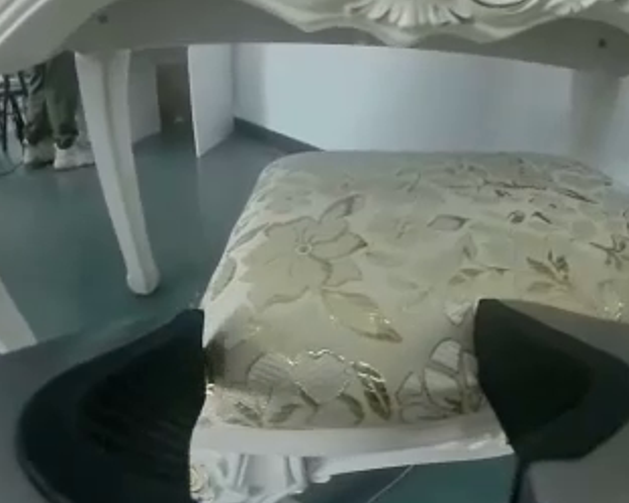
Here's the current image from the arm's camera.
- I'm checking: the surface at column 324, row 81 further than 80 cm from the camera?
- Yes.
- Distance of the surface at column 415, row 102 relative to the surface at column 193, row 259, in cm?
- Around 85.6 cm.
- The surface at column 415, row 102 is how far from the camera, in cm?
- Around 89.2 cm.
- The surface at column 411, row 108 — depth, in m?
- Around 0.915 m.
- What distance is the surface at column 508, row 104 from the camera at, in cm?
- Around 67.0 cm.
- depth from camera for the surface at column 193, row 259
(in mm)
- Around 855 mm.
